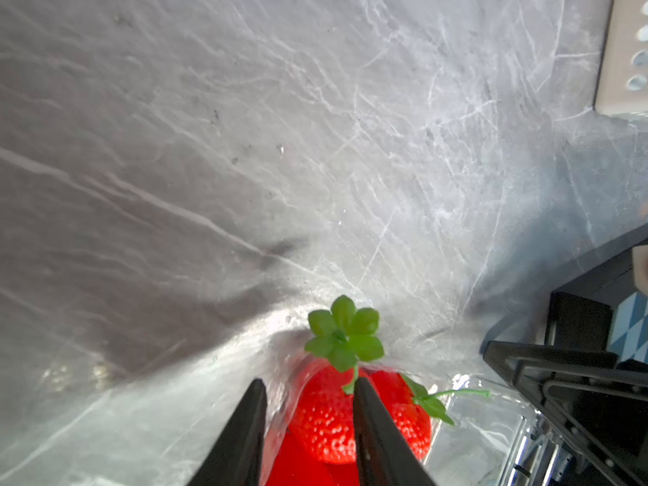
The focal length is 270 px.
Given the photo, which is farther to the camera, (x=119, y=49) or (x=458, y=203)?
(x=458, y=203)

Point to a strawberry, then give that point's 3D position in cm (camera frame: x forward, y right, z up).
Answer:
(322, 416), at (11.4, -0.1, -6.7)

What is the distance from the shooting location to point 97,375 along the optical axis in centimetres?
9.1

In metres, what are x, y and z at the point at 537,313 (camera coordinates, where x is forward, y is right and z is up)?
(0.247, 0.186, -0.058)

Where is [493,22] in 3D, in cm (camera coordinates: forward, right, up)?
(15.2, 9.3, 11.4)

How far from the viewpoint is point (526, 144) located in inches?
7.46

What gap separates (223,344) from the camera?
0.112 m

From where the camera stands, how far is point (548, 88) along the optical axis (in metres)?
0.189

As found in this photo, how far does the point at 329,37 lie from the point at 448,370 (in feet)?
0.663

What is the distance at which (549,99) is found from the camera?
0.633ft

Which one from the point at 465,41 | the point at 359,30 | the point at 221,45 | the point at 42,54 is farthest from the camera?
the point at 465,41

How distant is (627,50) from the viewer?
0.655 feet

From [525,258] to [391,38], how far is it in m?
0.185

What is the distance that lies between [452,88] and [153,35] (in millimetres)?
139

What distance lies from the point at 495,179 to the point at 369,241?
105mm

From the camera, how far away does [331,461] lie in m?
0.114

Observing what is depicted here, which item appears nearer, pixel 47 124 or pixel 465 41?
pixel 47 124

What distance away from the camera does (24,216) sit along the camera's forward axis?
2.94 inches
